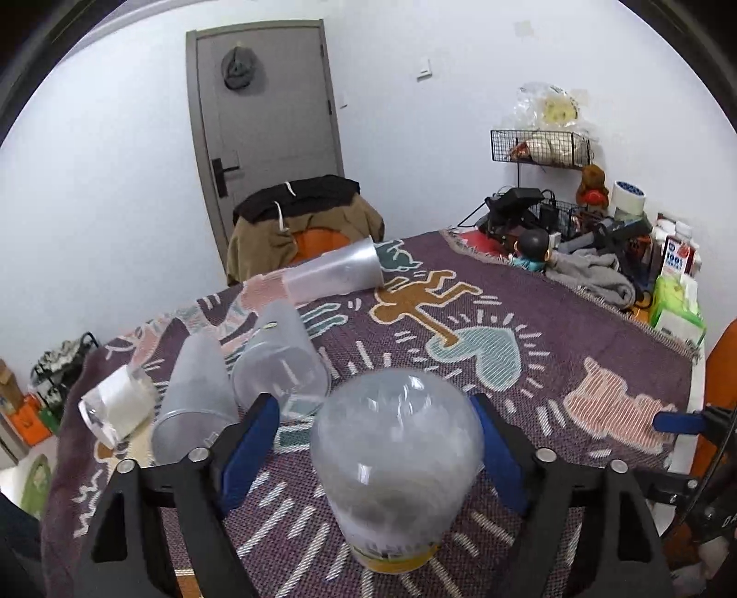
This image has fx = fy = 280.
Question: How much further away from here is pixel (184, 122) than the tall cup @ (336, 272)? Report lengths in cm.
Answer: 57.4 centimetres

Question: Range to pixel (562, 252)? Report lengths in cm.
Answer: 47.8 centimetres

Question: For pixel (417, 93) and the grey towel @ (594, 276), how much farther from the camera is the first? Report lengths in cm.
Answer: 53.0 centimetres

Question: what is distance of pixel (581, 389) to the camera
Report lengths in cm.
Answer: 21.3 centimetres

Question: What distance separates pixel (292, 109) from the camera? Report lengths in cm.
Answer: 127.3 centimetres

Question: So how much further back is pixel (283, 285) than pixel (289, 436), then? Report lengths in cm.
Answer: 22.1 centimetres

